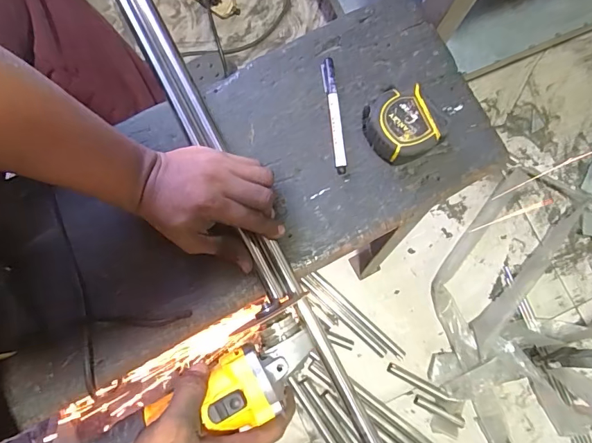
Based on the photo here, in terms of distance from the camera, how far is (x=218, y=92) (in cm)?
48.2

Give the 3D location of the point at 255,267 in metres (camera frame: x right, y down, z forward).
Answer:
(-0.042, 0.048, 0.438)

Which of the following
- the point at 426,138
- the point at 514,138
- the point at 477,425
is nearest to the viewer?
the point at 426,138

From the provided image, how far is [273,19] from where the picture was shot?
36.22 inches

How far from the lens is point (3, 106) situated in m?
0.297

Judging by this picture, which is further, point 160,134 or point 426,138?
point 160,134

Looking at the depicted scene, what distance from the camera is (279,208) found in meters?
0.469

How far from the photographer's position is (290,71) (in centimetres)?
48.7

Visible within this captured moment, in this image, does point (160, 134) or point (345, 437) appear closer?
point (160, 134)

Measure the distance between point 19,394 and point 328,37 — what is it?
51.3cm

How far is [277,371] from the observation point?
37.8 centimetres

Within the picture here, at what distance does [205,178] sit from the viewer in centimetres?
38.9

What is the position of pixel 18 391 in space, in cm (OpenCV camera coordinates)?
(-28.5, 17.4, 43.1)

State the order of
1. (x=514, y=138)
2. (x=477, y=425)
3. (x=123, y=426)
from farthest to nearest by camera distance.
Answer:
(x=514, y=138), (x=477, y=425), (x=123, y=426)

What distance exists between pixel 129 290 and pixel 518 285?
727 mm

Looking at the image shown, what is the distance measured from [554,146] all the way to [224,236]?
30.64 inches

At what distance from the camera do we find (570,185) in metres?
0.856

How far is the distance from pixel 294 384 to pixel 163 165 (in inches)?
22.11

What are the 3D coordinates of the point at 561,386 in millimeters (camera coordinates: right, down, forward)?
(501, 312, 793)

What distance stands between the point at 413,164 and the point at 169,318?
0.318m

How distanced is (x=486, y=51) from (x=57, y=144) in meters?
0.715

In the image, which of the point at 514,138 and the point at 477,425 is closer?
the point at 477,425

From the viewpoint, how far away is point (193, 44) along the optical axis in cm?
92.0
